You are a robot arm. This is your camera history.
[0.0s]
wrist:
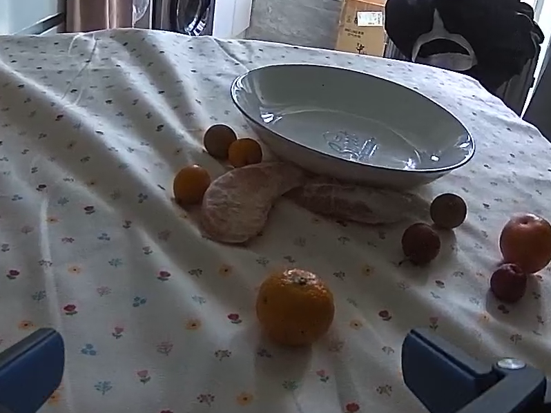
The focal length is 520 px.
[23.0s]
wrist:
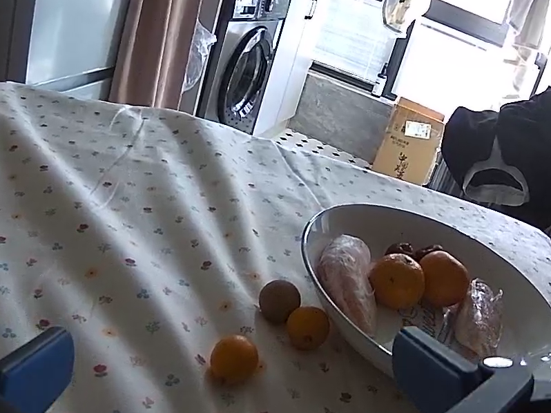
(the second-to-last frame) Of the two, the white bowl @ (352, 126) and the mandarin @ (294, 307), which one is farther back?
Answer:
the white bowl
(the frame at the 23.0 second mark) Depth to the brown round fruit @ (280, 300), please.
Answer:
306 mm
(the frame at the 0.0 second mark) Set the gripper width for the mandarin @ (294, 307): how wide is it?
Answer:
39 mm
